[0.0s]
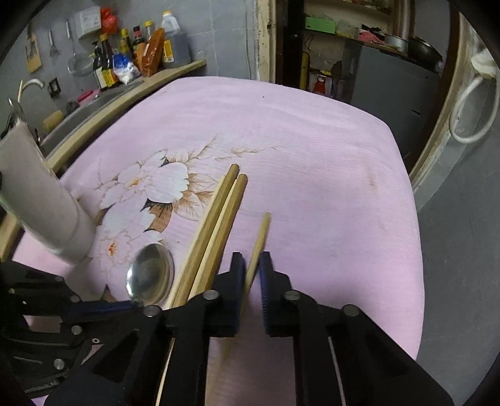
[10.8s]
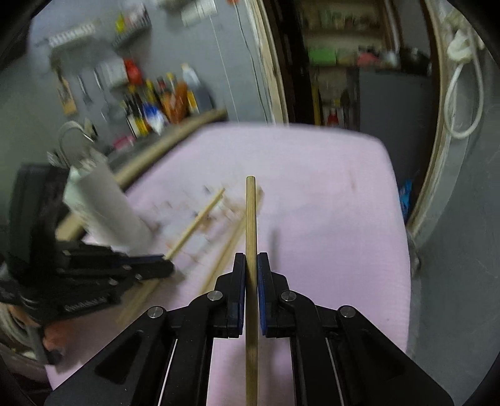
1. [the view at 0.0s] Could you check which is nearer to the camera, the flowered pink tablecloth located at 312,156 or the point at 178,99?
the flowered pink tablecloth located at 312,156
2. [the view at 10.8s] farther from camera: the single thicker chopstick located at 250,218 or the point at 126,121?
the point at 126,121
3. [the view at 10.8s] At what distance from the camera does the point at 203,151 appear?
about 402 mm
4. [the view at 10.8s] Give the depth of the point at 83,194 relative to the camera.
about 150 mm
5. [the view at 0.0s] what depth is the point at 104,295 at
about 109 mm
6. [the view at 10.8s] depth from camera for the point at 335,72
about 1361 mm
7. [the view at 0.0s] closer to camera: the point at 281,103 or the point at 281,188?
the point at 281,188
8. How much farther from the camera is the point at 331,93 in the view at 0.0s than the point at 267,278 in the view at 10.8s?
1143 mm
